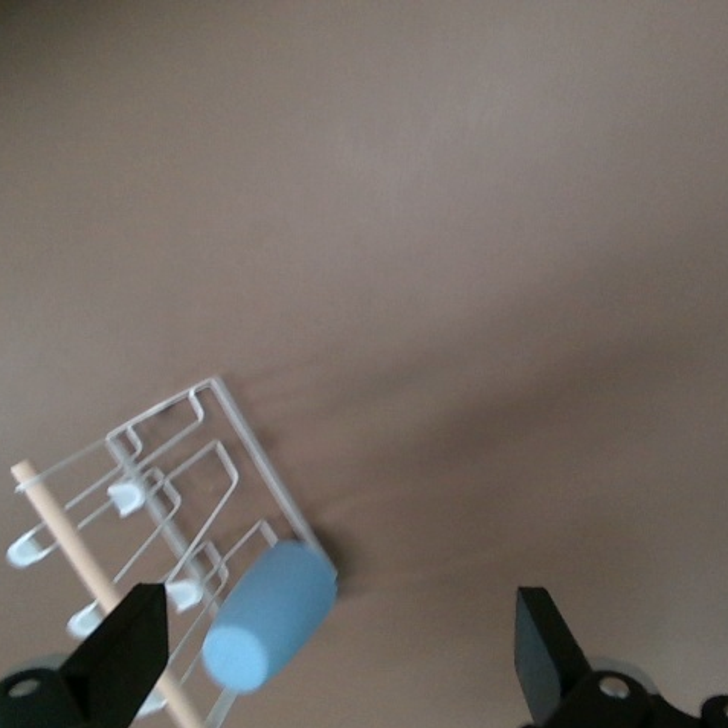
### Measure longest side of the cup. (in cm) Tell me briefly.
Probably 12.9 centimetres.

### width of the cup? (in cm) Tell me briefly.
7.0 centimetres, roughly.

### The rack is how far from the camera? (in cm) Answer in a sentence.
The rack sits about 57.0 centimetres away.

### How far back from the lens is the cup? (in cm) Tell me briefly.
44.2 centimetres or so.

